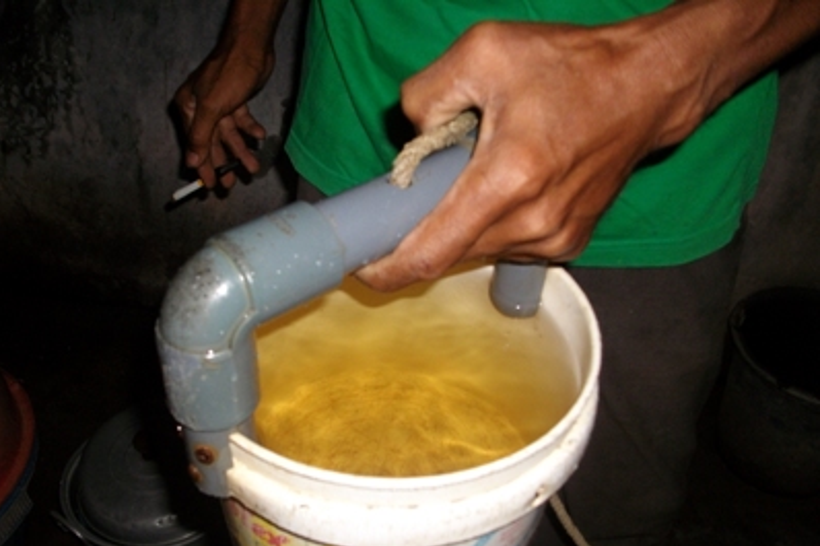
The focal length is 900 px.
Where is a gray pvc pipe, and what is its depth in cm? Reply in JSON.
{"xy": [277, 287], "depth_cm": 42.9}
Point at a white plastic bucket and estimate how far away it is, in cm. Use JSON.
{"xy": [406, 528], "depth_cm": 47.1}
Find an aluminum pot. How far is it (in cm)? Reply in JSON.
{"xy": [134, 505], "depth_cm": 92.0}
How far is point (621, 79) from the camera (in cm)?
45.6
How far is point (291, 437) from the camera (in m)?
0.692
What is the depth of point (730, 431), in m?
1.100
